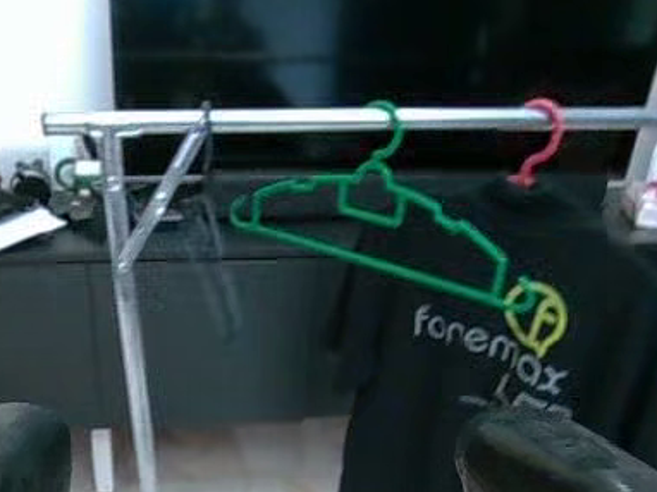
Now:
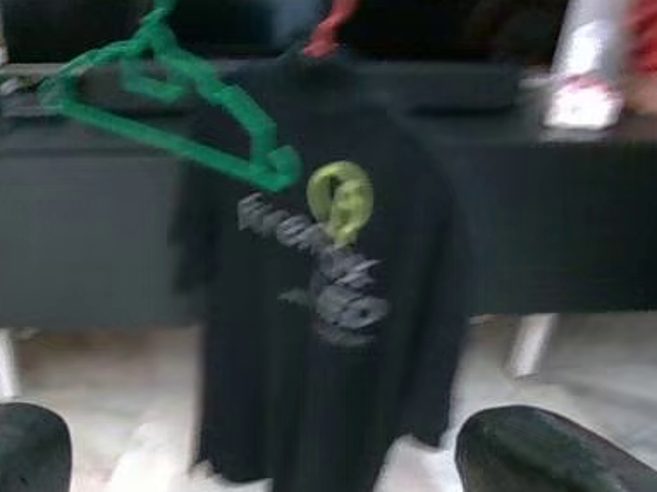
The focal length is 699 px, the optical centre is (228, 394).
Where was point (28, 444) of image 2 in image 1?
on the gripper
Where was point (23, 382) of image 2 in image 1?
[118, 477]
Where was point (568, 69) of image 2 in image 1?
[650, 176]
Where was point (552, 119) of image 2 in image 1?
[642, 221]
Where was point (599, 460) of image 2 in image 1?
on the gripper
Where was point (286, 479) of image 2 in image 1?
out of view
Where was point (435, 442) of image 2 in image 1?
out of view
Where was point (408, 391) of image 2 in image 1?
out of view
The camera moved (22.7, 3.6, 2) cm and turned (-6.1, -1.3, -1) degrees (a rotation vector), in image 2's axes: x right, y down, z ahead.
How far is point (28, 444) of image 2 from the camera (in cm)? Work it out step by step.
In image 1: it moves with the camera, so can't triangulate
Depth by eye: about 8.4 cm
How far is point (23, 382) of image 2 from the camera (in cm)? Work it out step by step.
In image 1: (118, 477)
Lens distortion: small
With the camera's turn undone = (118, 477) rotated by (6.1, 1.3, 1) degrees = (134, 400)
Disparity in x = 134 - 23 = 111 px
Pixels from centre = 134 - 228 = -94 px
Depth = (focal length * move right - pixels from centre * move ahead) / disparity = (699 * 22.7 - (-94) * 2) / 111 = (15867.3 - (-188)) / 111 = 16055.3 / 111 = 144.6 cm
